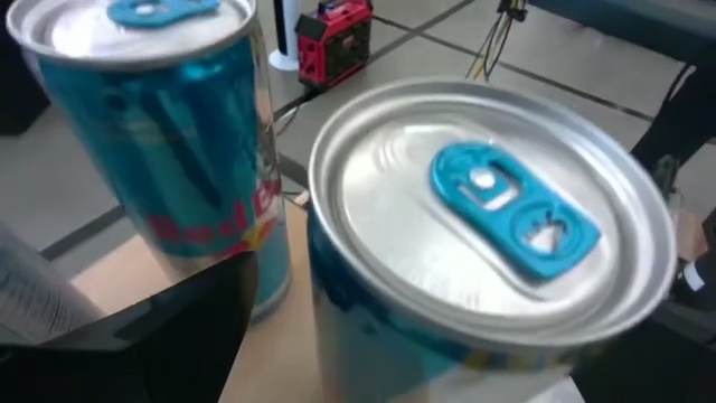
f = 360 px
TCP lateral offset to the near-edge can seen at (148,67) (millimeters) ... 53 to the left
